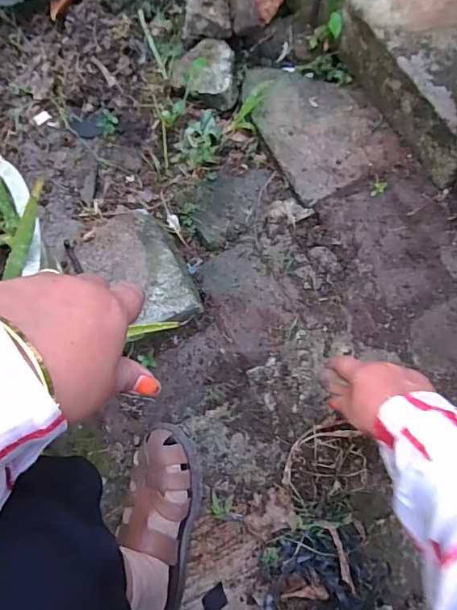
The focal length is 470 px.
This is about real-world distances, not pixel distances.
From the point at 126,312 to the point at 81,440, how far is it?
1.429ft

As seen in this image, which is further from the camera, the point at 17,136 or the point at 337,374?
the point at 17,136

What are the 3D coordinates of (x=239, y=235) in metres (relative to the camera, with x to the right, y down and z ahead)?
(0.015, -0.102, 0.717)

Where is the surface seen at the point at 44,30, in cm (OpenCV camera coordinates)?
(-31.4, -46.3, 82.7)

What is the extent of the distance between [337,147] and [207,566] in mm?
637

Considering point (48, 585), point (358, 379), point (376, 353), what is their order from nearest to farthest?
point (48, 585)
point (358, 379)
point (376, 353)

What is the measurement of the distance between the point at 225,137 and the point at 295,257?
233mm

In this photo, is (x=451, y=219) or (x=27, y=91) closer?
(x=451, y=219)

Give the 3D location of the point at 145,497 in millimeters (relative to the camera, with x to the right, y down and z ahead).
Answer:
(-99, 230, 535)

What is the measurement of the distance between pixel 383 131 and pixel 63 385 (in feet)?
2.307

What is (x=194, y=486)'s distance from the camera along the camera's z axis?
1.809 feet

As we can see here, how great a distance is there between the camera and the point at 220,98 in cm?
77.8

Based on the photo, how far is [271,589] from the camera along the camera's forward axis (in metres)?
0.570

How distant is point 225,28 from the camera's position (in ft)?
2.471

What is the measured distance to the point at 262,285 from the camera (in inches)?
27.39

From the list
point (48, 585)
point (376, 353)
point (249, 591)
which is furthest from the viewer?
point (376, 353)

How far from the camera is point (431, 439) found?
0.397 meters

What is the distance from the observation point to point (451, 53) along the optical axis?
669 millimetres

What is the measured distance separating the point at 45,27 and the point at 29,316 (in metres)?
0.809

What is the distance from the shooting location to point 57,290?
0.768ft

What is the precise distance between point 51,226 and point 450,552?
660 millimetres

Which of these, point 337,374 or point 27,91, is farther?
point 27,91

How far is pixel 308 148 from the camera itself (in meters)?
0.750
